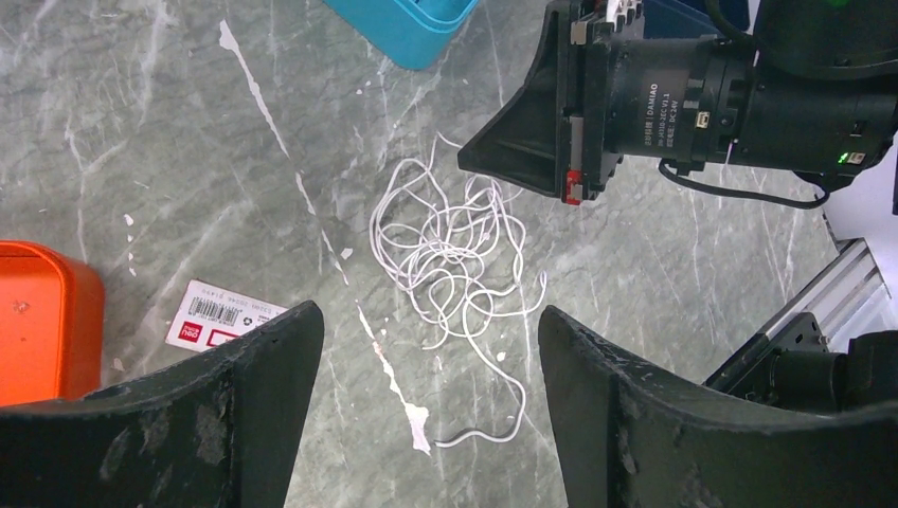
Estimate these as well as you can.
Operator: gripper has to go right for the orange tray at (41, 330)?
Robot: nope
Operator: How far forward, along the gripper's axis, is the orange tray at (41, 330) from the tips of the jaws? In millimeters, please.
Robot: 38
